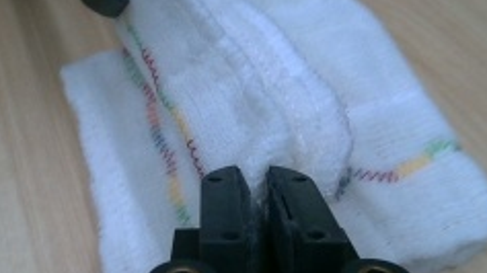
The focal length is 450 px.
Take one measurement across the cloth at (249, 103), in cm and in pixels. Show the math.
True span ≈ 12.4 cm
Endpoints: (80, 128), (416, 79)
Span in the image = √((416 − 80)² + (128 − 79)²) = 340 px
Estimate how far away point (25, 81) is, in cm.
19.6
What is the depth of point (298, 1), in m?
0.169
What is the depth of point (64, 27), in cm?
21.3
